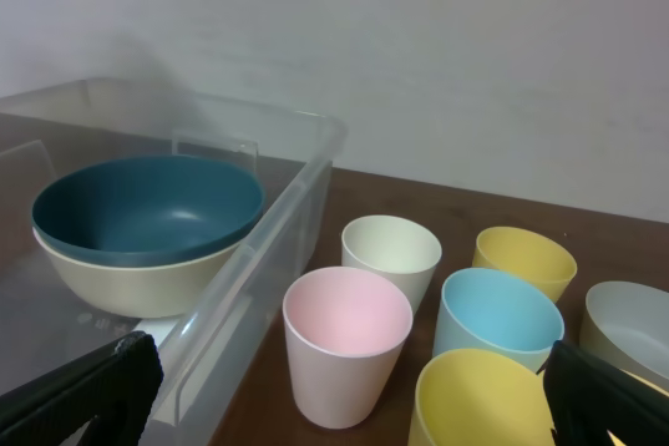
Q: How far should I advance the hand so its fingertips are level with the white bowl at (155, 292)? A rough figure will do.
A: 16 cm
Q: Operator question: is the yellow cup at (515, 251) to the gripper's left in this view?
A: no
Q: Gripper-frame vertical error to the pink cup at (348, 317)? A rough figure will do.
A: 11 cm down
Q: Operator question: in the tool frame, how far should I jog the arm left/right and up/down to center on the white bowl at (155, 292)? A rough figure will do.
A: 13 cm left / 9 cm down
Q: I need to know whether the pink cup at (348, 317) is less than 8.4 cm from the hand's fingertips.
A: no
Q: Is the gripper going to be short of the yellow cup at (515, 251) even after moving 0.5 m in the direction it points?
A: no
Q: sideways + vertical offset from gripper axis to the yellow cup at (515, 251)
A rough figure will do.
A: 15 cm right / 10 cm down
